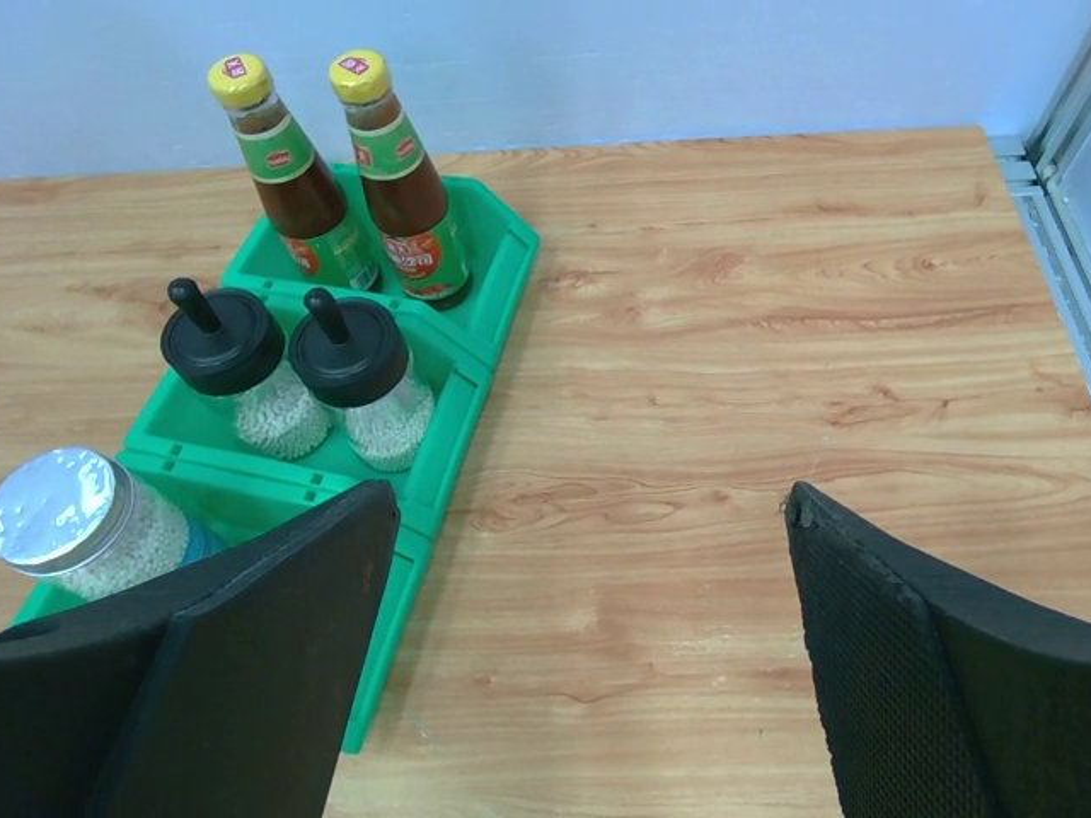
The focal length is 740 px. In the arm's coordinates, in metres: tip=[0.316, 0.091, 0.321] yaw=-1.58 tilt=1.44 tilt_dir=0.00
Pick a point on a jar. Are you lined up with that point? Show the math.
Jar: at (89, 532)
Going straight down, the gripper lands at: (632, 736)
Error right in the image ≈ -0.231 m
Error up in the image ≈ 0.059 m
Image right, in the arm's axes = (cos(yaw), sin(yaw)) = (cos(-1.58), sin(-1.58)) = (-0.009, -1.000)
Image up, in the arm's axes = (-sin(yaw), cos(yaw)) = (1.000, -0.009)
Move = error right × image right + error up × image up = -0.231 × (-0.009, -1.000) + 0.059 × (1.000, -0.009) = (0.061, 0.230) m
New position = tip + move = (0.316, 0.091) + (0.061, 0.230) = (0.377, 0.321) m
Length of the move = √(0.061² + 0.230²) = 0.238 m
Lined up (within 0.02 m)? 0.238 ≥ 0.02, so no
